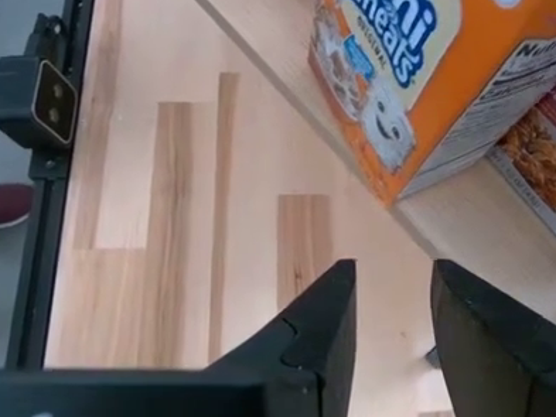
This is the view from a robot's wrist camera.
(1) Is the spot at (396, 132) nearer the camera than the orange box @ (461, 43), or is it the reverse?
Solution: the orange box @ (461, 43)
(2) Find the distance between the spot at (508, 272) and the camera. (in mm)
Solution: 169 mm
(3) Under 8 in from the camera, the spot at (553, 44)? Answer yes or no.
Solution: yes
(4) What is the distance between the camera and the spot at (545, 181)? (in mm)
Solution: 158 mm
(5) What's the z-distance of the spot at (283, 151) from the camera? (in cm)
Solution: 34 cm
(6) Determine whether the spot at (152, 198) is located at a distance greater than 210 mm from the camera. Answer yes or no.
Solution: yes
